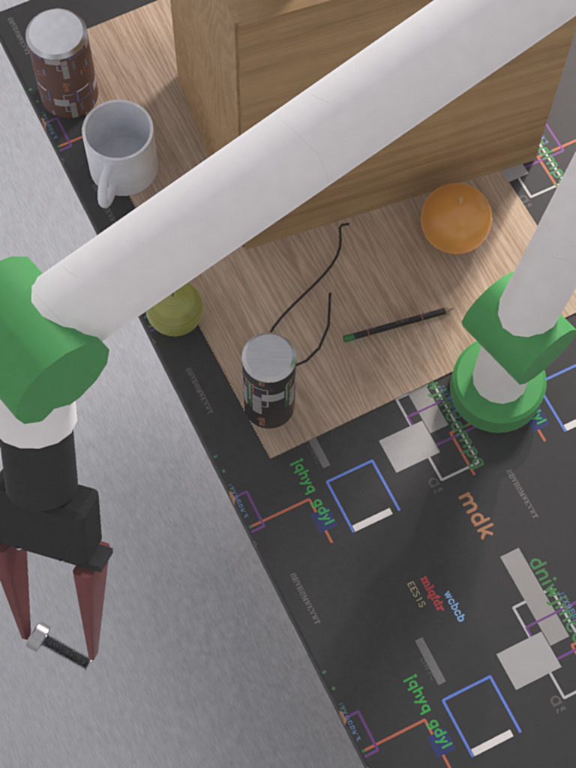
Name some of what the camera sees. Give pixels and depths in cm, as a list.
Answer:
- bolt (54, 645): 116.1 cm

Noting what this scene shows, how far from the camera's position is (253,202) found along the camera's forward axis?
36.13 inches

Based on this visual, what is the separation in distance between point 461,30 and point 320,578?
726mm

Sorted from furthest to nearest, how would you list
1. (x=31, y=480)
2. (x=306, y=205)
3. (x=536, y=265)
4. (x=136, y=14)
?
(x=136, y=14), (x=306, y=205), (x=536, y=265), (x=31, y=480)

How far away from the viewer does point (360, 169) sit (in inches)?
61.27

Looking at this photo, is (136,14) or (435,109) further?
(136,14)

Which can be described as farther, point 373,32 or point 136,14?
point 136,14

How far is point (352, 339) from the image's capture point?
5.199 ft

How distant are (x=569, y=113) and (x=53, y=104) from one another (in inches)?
23.13

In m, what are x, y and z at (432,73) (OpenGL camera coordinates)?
(0.088, 0.188, -0.900)

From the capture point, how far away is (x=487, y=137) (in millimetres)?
1591

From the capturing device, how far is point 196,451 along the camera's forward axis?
2400mm

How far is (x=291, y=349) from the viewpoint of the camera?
143.9cm

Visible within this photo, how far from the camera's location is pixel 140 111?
161.5 cm

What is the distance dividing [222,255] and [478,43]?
205mm

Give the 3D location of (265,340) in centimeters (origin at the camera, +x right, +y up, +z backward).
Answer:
(-2.1, 4.3, -144.2)

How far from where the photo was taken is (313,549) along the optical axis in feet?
4.931

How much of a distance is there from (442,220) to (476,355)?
150 mm
